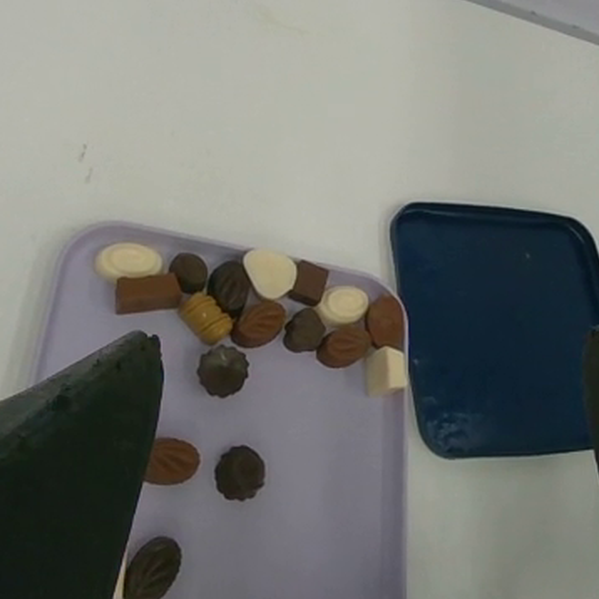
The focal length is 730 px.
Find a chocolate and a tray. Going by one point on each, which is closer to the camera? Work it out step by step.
Chocolate: pixel (241, 467), depth ≈ 40.2 cm
Tray: pixel (502, 285), depth ≈ 54.6 cm
Comparison: 40.2 < 54.6
Closer to the camera: chocolate
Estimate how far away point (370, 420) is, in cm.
45.7
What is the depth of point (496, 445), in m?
0.486
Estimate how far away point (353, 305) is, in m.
0.470
